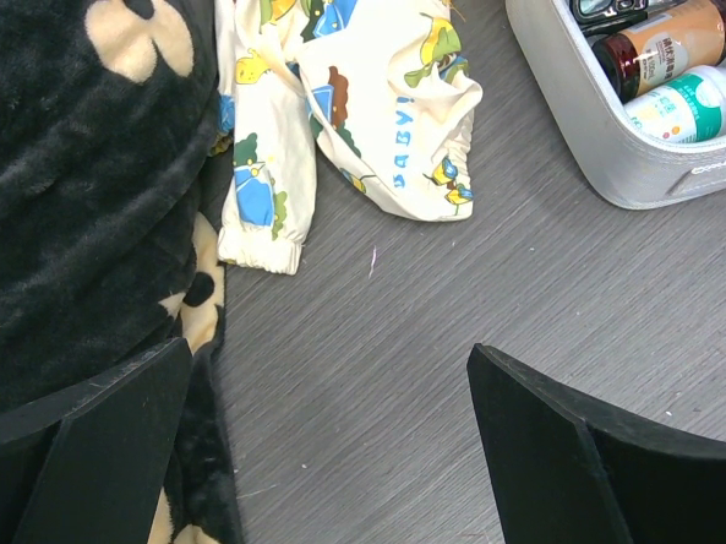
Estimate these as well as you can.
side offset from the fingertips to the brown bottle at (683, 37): right 0.211 metres
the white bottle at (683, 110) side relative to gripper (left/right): right
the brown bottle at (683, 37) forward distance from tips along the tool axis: 0.221 metres
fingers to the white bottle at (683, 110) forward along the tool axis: 0.177 metres
